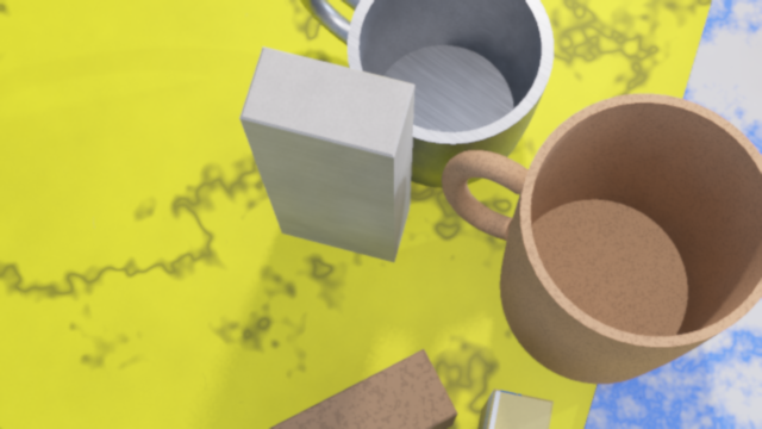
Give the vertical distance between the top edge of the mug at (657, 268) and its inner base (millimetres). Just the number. 111
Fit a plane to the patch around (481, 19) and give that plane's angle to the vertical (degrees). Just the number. 4
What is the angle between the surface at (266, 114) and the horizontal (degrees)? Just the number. 1
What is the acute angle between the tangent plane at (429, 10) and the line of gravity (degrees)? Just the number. 4
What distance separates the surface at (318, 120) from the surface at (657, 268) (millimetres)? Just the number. 197
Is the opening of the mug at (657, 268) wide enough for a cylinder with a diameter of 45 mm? yes
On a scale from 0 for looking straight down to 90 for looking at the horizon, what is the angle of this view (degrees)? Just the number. 16
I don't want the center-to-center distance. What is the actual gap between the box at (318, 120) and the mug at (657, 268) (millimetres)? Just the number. 13
